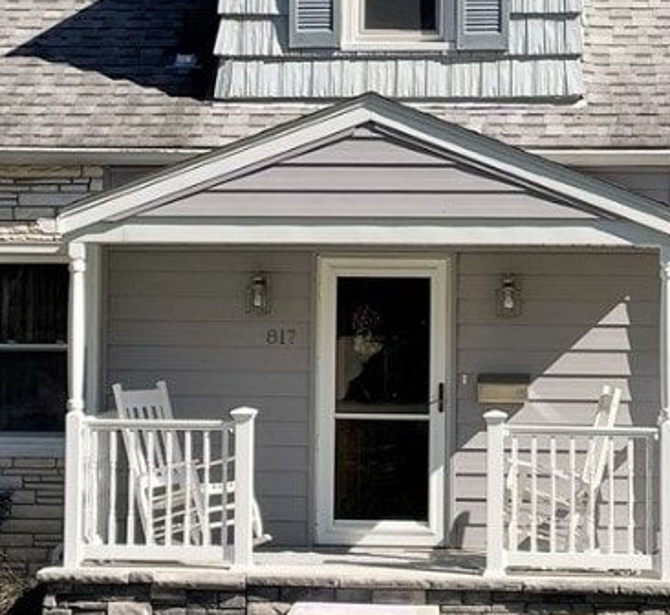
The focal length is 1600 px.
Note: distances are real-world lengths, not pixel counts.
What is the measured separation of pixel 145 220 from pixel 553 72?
332cm

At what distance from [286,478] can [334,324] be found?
44.5 inches

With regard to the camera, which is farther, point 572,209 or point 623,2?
point 623,2

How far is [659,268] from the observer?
10.9 metres

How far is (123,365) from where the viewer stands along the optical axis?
11555mm

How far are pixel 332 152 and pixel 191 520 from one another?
2.60 meters

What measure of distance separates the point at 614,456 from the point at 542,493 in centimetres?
67

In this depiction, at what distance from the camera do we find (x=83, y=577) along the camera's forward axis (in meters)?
10.2

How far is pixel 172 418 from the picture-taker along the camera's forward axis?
11.5 metres

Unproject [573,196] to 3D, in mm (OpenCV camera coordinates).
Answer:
(1497, -693, 9953)

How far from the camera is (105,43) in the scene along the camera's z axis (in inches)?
487

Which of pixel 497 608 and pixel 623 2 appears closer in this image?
pixel 497 608

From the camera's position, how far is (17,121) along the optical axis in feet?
38.2

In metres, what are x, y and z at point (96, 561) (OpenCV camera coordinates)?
(-1.52, 1.61, 10.35)

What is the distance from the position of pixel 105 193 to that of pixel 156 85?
5.17ft

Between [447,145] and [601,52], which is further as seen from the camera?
[601,52]

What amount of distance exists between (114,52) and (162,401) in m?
2.87

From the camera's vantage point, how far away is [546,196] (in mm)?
9988

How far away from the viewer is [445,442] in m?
11.2

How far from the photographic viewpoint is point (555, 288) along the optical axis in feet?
36.7

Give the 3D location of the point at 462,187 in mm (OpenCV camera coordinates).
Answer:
(807, -761, 10089)
